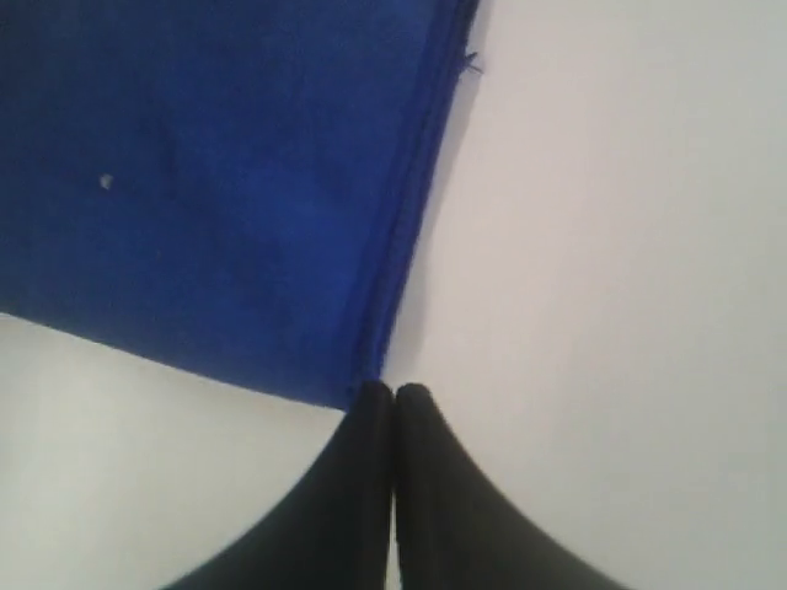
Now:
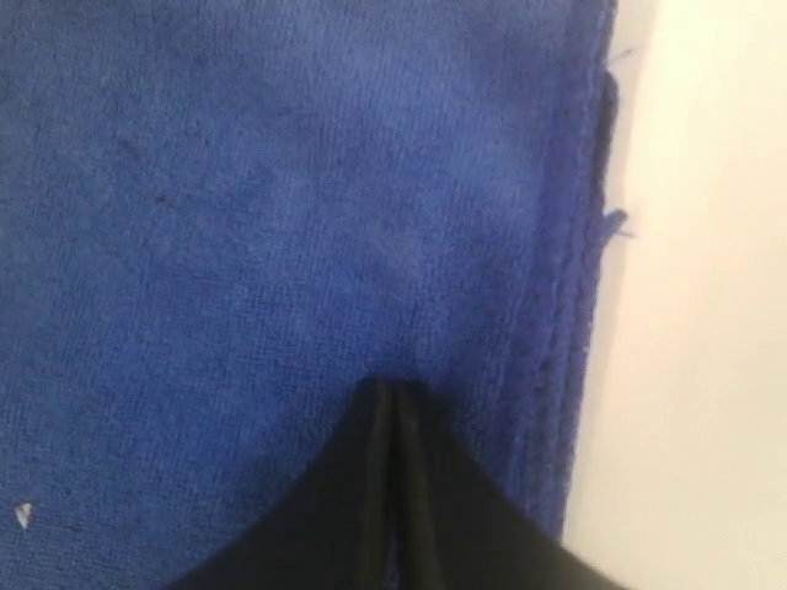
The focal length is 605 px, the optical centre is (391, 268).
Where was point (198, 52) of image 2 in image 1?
out of view
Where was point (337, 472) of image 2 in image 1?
on the gripper
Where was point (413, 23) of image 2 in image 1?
out of view
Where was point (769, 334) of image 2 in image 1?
[634, 143]
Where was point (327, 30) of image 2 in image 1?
out of view
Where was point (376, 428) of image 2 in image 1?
on the gripper
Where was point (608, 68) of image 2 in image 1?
out of view
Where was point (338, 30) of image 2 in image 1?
out of view
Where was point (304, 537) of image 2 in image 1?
on the gripper
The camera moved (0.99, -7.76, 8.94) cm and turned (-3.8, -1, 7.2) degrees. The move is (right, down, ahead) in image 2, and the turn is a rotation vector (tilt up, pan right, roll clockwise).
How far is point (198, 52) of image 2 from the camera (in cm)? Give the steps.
In image 1: out of view, so can't triangulate
Estimated depth ≈ 11.2 cm
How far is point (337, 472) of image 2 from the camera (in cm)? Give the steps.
In image 1: it moves with the camera, so can't triangulate
Estimated depth ≈ 8.3 cm
